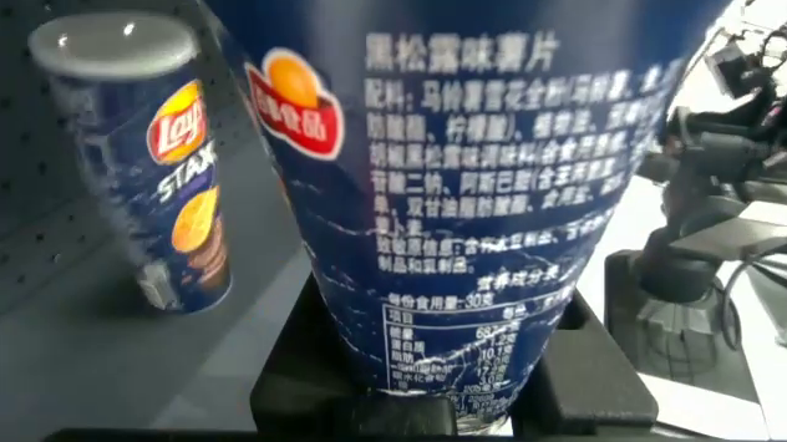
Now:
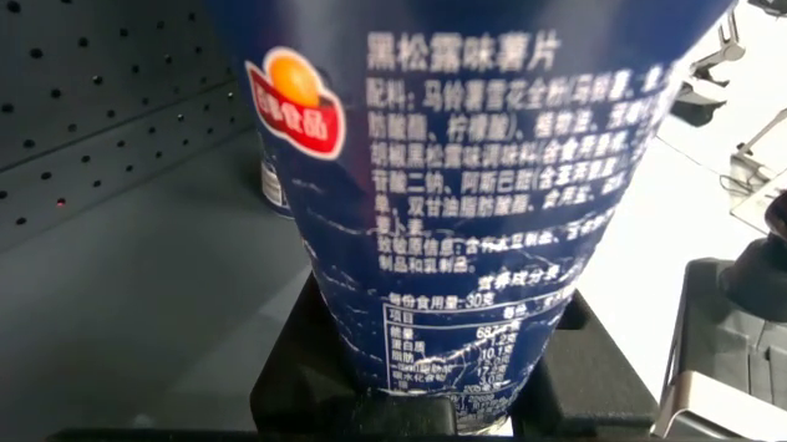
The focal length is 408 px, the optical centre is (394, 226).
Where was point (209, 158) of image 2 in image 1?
[89, 262]
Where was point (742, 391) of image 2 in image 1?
[665, 378]
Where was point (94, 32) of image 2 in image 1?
out of view
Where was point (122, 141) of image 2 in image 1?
out of view
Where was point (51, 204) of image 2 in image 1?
out of view
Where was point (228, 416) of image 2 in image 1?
out of view
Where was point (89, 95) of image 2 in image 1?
out of view
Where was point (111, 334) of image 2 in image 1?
out of view
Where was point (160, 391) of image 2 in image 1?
out of view
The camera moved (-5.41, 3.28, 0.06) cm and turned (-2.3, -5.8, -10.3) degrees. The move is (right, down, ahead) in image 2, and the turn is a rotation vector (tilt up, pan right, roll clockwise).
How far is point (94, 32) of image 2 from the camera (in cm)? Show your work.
Same point in image 1: out of view, so can't triangulate
Depth by eye ≈ 23.7 cm
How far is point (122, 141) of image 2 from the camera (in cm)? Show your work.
Same point in image 1: out of view, so can't triangulate
Depth by eye ≈ 28.8 cm
